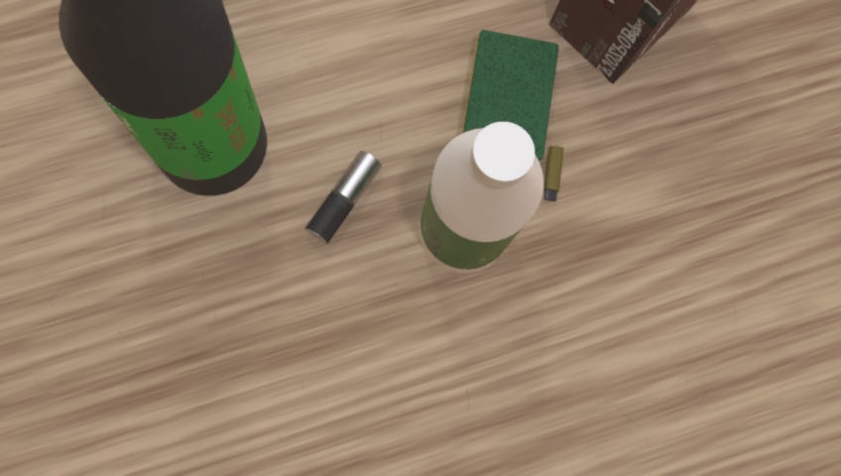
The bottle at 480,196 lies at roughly 43 centimeters from the camera.
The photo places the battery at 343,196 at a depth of 56 centimeters.
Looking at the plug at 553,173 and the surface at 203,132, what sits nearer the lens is the surface at 203,132.
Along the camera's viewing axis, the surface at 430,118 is 59 centimeters out.
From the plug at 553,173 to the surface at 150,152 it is 27 centimeters.
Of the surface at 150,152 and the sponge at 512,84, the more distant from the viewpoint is the sponge at 512,84.
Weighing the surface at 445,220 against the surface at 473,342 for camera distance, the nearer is the surface at 445,220.
